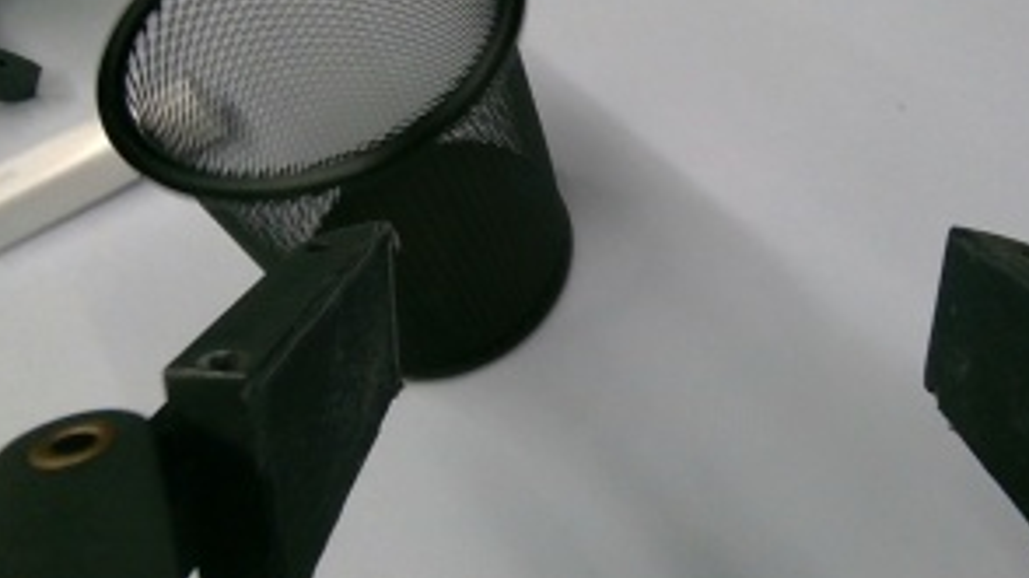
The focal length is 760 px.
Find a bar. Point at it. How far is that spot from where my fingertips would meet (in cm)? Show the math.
Where the fingertips would meet: at (646, 268), depth ≈ 11.2 cm
Bar: at (33, 187), depth ≈ 24.7 cm
Ahead = object depth - fingertip depth = 24.7 - 11.2 = 13.5 cm
Right of the fingertips ≈ -19.0 cm
Down from the fingertips ≈ -1.6 cm
Distance = √(ahead² + right² + down²) = √(13.5² + (-19.0)² + (-1.6)²) = 23.4 cm
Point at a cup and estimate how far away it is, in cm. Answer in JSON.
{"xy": [425, 225], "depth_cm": 15.9}
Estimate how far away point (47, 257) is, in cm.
25.6
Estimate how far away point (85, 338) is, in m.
0.237
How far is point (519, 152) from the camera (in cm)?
17.0
